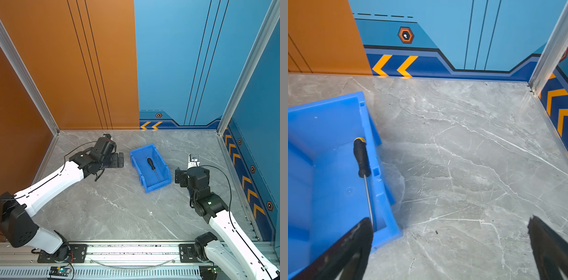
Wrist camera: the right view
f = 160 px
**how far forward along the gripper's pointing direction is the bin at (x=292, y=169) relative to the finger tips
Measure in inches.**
5.7 inches from the fingertips.

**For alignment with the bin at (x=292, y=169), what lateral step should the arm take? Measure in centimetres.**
About 25.5 centimetres left, I think.

